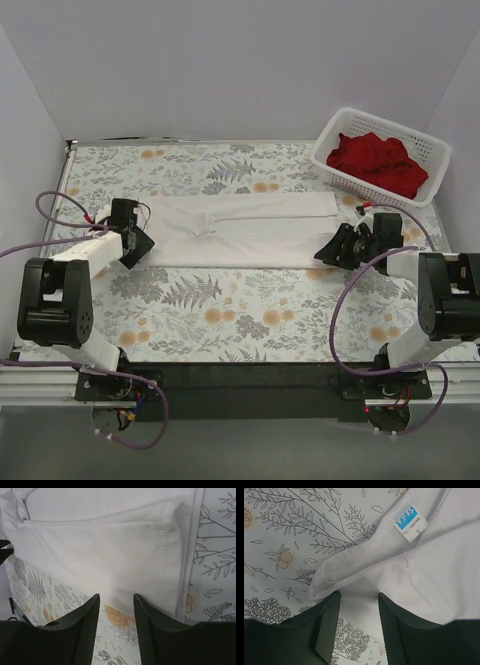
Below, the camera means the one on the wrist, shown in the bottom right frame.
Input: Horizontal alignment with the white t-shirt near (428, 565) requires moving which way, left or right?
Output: right
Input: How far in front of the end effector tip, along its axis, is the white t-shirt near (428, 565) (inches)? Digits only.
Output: 1.2
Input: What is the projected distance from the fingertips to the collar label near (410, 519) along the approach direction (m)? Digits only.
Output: 0.052
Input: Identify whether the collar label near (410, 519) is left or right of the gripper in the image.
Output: right
